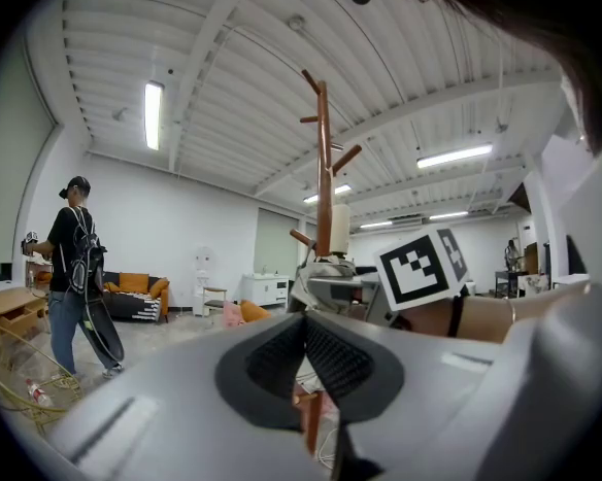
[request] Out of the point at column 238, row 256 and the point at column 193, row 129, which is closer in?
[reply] The point at column 193, row 129
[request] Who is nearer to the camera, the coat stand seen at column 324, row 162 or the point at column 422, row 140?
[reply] The coat stand seen at column 324, row 162
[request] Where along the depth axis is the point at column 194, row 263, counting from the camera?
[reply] 2.70 m
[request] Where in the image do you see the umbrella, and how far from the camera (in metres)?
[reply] I don't see the umbrella anywhere in the frame.
